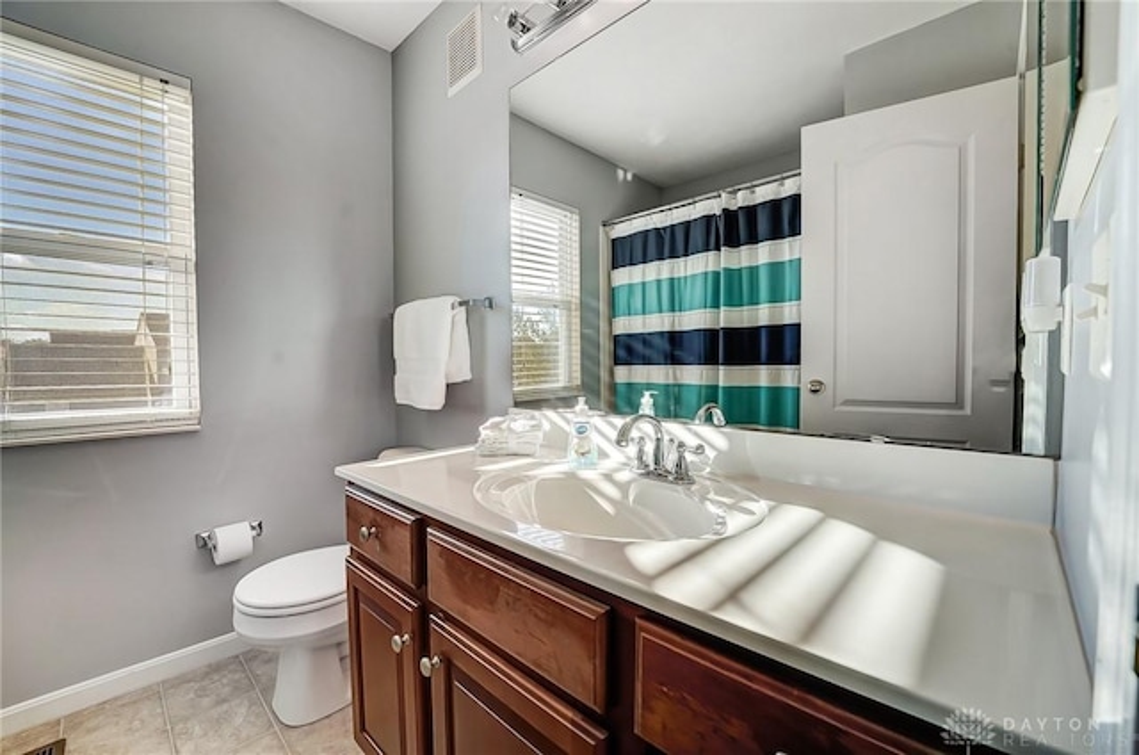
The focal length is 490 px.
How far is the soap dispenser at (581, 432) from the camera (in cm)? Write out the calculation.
Endpoints: (583, 396), (582, 469)
Real span ≈ 18.8 cm
Span in pixels = √((583 - 582)² + (469 - 396)²) = 73 px
Depth = focal length × real span / span in pixels = 490 × 18.8 / 73 = 126.2 cm
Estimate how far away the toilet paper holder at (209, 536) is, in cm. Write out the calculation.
Endpoints: (195, 542), (263, 526)
Real span ≈ 25.4 cm
Span in pixels = √((263 - 195)² + (542 - 526)²) = 70 px
Depth = focal length × real span / span in pixels = 490 × 25.4 / 70 = 177.8 cm
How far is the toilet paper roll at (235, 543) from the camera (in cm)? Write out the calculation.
Endpoints: (210, 543), (253, 543)
Real span ≈ 16.0 cm
Span in pixels = 253 - 210 = 43 px
Depth = focal length × real span / span in pixels = 490 × 16.0 / 43 = 182.3 cm
